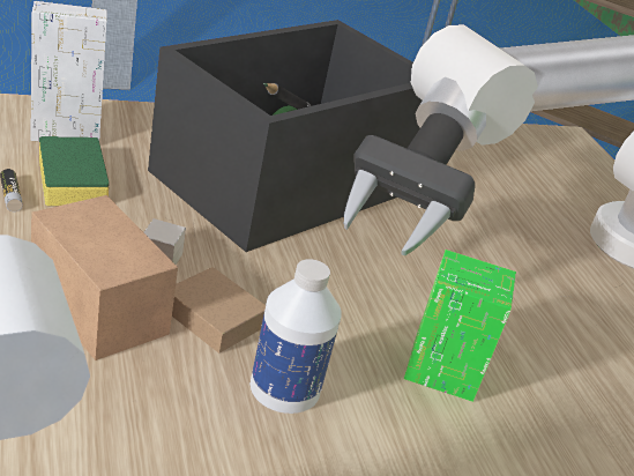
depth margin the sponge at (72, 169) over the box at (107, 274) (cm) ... 23.4
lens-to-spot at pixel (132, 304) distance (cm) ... 82.2
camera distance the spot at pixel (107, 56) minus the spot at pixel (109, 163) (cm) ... 145.7
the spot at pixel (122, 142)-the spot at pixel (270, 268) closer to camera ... spot at pixel (270, 268)
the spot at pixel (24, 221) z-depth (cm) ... 99.2
